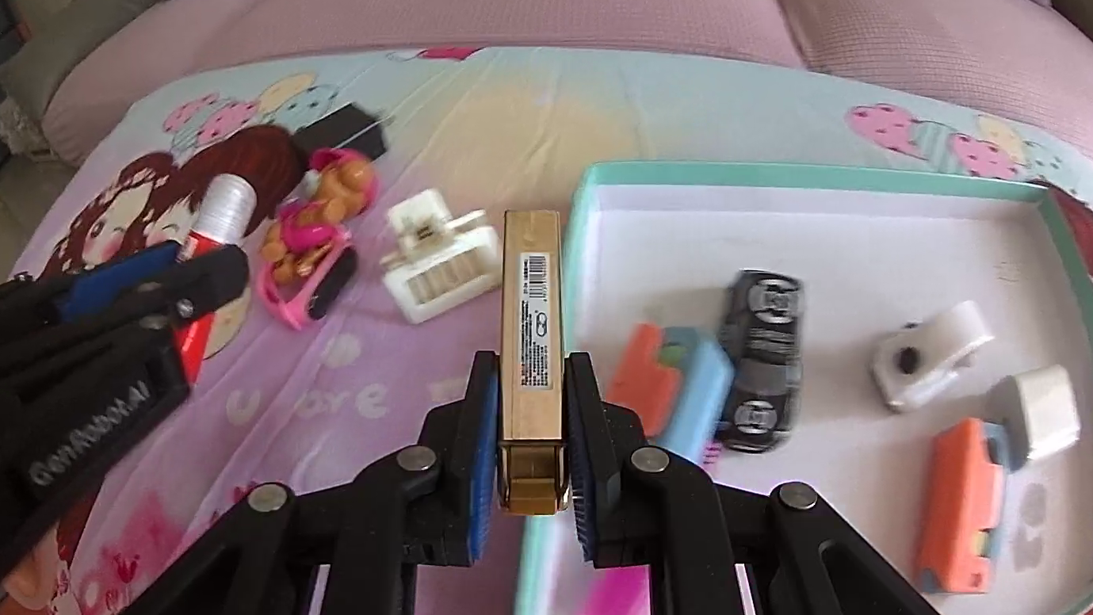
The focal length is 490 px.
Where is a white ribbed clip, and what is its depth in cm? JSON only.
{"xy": [438, 266], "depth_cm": 20.7}
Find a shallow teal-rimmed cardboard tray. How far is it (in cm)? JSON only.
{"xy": [795, 179], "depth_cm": 20.5}
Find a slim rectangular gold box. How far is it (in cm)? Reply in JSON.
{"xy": [531, 338], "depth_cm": 11.3}
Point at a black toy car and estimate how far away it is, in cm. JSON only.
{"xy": [763, 353], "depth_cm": 15.3}
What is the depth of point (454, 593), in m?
0.143
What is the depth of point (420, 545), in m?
0.064
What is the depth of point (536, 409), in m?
0.102
